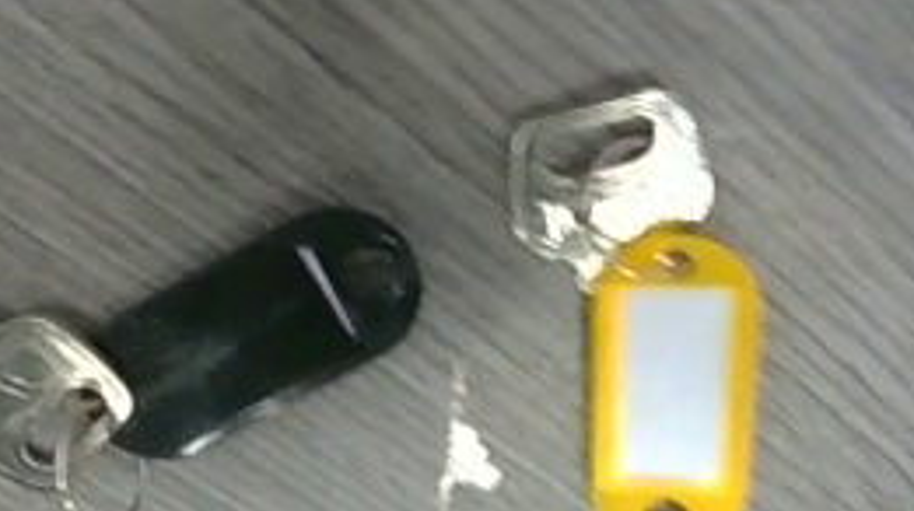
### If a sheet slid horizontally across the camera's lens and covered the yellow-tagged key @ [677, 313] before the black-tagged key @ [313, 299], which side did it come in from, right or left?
right

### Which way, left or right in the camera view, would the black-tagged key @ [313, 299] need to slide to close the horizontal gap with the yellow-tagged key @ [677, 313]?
right

